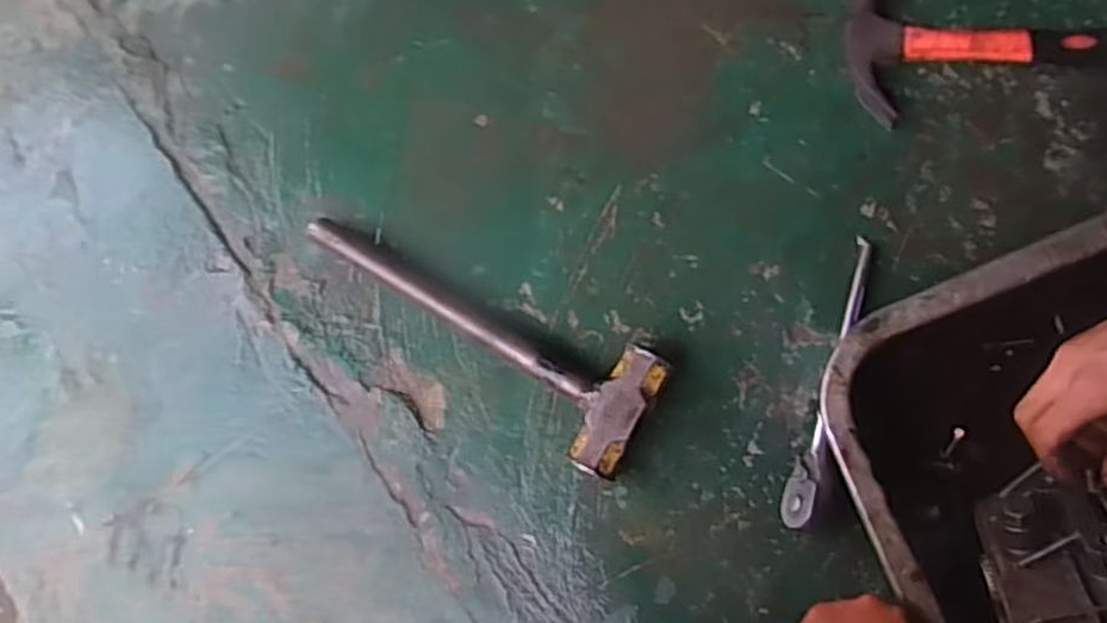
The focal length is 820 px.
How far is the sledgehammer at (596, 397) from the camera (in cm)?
72.8
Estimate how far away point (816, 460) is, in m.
0.675
